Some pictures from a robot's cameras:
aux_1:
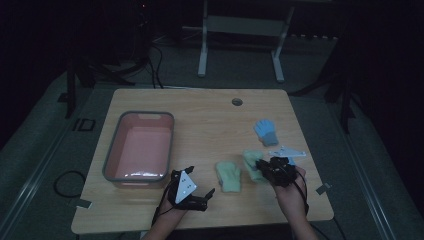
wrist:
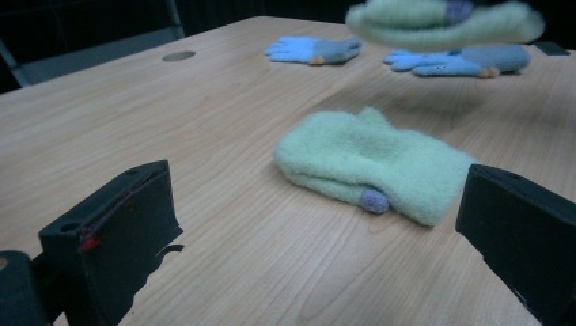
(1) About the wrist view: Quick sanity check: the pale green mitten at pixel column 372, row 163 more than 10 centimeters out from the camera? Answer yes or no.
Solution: Yes
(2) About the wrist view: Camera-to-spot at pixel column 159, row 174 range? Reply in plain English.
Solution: Approximately 8.2 centimeters.
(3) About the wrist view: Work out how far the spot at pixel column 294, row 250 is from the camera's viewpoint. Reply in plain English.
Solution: Roughly 15.1 centimeters.
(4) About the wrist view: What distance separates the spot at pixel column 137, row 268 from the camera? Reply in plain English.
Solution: Approximately 7.2 centimeters.
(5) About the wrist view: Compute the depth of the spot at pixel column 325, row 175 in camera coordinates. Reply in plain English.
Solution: Roughly 17.5 centimeters.
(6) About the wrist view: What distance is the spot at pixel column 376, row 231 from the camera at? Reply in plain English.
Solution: Depth: 15.7 centimeters.
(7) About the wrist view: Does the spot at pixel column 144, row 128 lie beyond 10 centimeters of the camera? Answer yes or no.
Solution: Yes
